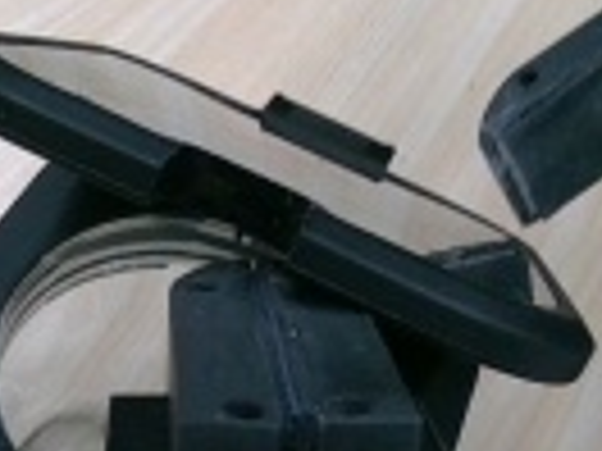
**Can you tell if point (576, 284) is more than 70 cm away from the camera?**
No

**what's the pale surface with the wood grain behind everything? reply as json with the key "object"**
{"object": "wooden tabletop or floor"}

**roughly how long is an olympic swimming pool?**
about 50 metres

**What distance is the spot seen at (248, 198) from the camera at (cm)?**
11.7 cm

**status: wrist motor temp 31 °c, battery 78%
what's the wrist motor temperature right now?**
the wrist motor is at 31 °c.

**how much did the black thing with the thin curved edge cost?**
i can't tell its price from a photo.

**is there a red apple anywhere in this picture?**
no, there isn't one

